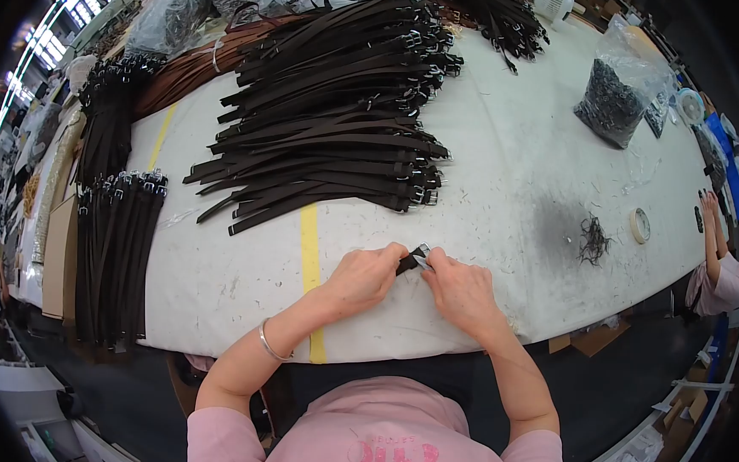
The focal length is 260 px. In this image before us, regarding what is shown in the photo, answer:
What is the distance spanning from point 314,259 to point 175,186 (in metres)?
0.309

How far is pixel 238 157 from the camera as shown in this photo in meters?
0.364

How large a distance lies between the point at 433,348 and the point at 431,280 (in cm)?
9.7

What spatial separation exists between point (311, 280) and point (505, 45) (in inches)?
27.29

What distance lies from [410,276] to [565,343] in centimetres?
103.9

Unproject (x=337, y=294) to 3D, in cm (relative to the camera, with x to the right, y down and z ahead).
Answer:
(-3.5, 6.9, 27.5)

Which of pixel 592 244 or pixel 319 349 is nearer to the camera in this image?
pixel 319 349

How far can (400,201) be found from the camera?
1.171 feet

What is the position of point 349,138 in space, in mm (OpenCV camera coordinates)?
(-28, -132, 354)

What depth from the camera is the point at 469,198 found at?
37.7 centimetres

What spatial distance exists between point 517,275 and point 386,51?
40.7cm

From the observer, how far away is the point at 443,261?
0.974ft

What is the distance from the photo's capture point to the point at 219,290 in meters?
0.332

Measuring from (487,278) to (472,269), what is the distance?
26 millimetres

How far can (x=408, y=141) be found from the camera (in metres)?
0.352

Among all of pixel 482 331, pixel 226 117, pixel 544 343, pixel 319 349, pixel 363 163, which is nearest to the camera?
pixel 482 331

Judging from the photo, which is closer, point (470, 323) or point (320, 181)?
point (470, 323)

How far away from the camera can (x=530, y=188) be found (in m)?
0.390

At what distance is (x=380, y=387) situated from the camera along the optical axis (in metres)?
0.382

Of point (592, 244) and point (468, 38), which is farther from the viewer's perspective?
point (468, 38)

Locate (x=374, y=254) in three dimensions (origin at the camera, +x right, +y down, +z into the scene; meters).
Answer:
(0.005, 0.026, 0.288)

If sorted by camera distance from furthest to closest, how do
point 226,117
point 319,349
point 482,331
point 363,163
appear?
point 226,117 → point 363,163 → point 319,349 → point 482,331

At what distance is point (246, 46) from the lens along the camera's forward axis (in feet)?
1.339
